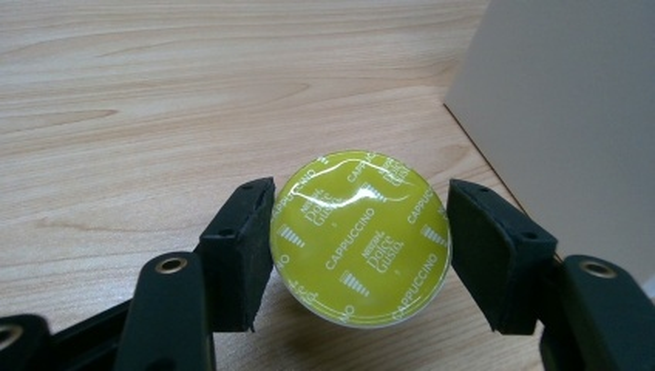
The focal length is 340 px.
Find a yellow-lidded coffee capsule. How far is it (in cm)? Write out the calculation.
Location: (360, 235)
Endpoints: (271, 239), (448, 239)
Size in the image = 448 − 271 = 177 px
True size ≈ 4.4 cm
Depth = focal length × true size / size in the image = 340 × 4.4 / 177 = 8.5 cm
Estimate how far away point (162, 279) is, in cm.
6.2
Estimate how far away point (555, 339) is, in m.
0.064
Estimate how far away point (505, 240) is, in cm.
6.9
